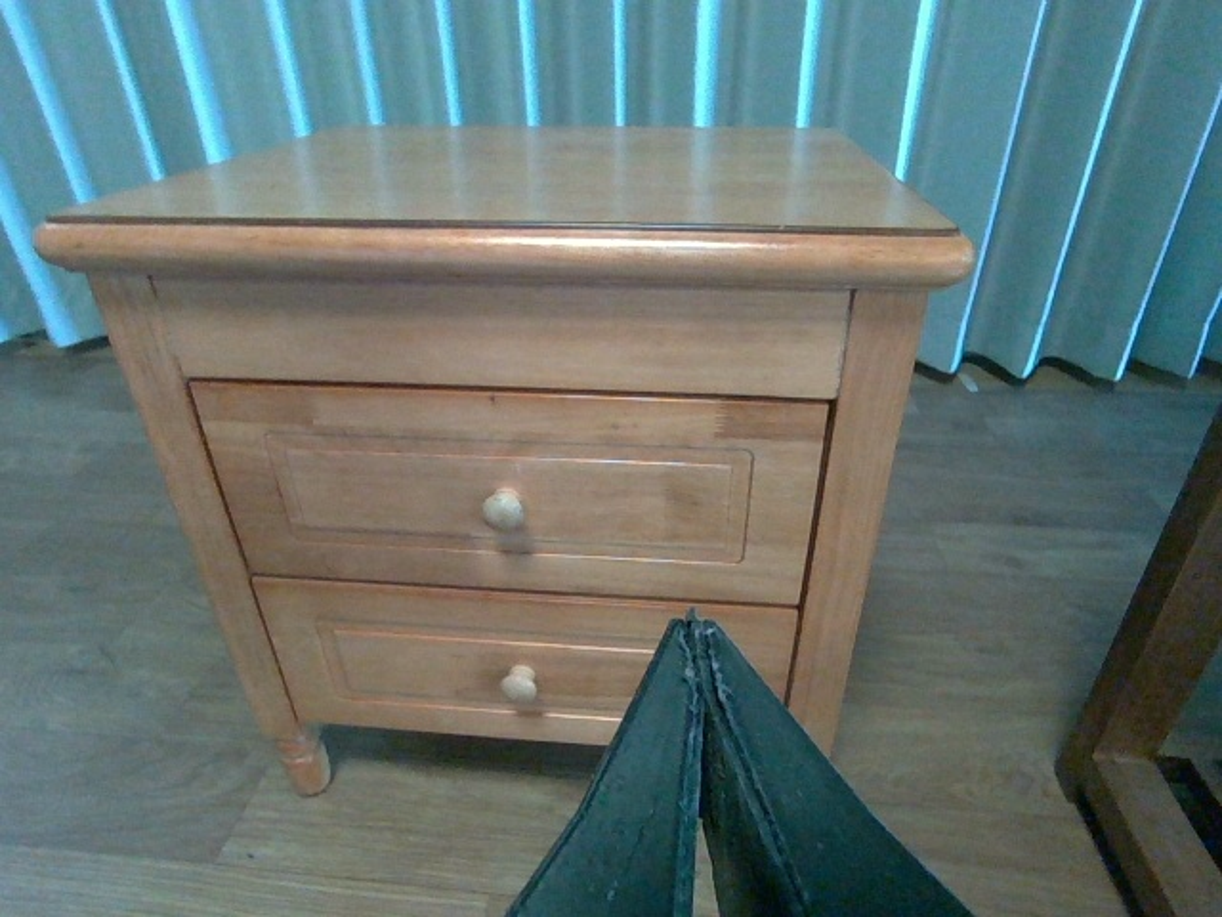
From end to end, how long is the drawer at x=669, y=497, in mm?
About 369 millimetres.
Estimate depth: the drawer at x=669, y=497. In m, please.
About 0.454 metres.
